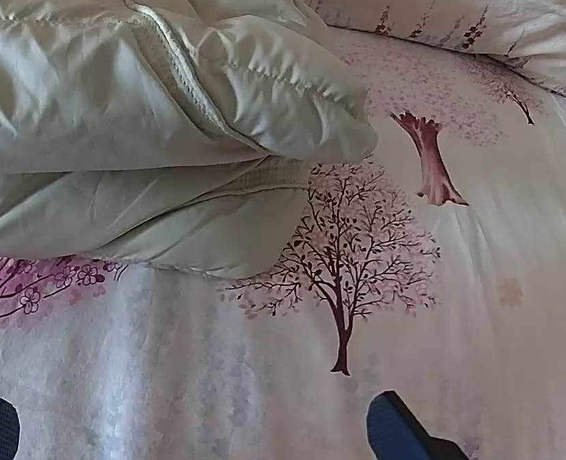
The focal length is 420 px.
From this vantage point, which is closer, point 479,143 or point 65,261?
point 65,261

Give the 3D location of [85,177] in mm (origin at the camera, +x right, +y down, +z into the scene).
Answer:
(-77, -23, 155)

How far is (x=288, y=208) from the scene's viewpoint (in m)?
0.206

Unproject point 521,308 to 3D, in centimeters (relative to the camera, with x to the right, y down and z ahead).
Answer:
(14.9, 4.2, 22.7)

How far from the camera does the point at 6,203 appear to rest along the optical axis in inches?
5.64

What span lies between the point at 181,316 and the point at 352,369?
8.1 cm

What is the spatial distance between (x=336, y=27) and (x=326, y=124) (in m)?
0.323

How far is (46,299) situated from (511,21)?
49.4cm

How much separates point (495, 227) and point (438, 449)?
0.222m

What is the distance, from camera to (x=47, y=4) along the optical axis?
0.111 metres

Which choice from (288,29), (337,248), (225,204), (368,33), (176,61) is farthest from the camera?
(368,33)

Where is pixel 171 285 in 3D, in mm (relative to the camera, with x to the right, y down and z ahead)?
(-52, 26, 190)

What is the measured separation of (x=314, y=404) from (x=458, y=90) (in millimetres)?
341

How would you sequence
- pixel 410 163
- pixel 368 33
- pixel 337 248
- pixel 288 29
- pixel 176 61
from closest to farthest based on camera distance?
1. pixel 176 61
2. pixel 288 29
3. pixel 337 248
4. pixel 410 163
5. pixel 368 33

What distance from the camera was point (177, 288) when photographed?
19.0 centimetres

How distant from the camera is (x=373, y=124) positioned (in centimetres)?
30.4

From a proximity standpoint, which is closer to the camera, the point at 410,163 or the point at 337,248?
the point at 337,248

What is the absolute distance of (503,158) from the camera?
1.058 ft

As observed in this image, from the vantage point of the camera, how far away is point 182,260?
0.185 meters

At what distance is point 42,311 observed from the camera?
0.168 m

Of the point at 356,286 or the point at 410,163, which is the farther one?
the point at 410,163

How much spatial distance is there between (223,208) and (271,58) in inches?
2.84

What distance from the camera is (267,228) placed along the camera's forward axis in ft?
0.645
